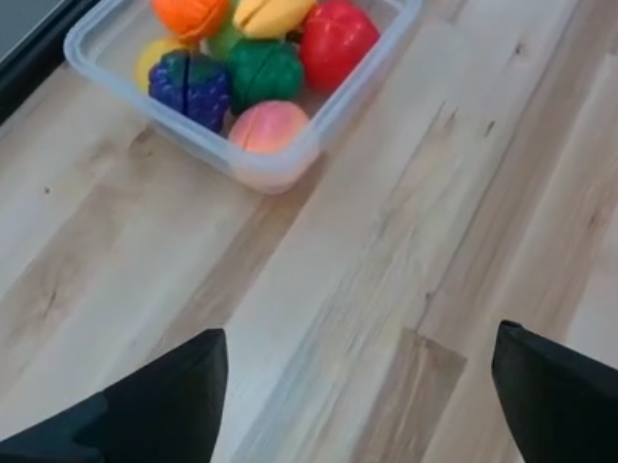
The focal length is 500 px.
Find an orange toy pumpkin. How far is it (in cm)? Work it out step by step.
Position in the image: (190, 0)
Endpoints: (155, 10), (226, 10)
Size in pixels = 226 - 155 = 71 px
True size ~ 4.4 cm
Distance = focal length * true size / size in pixels = 500 * 4.4 / 71 = 31.0 cm
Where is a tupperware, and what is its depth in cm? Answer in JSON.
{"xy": [118, 27], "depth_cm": 31.7}
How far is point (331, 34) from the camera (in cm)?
31.5
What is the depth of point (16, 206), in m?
0.333
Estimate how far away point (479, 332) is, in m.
0.290
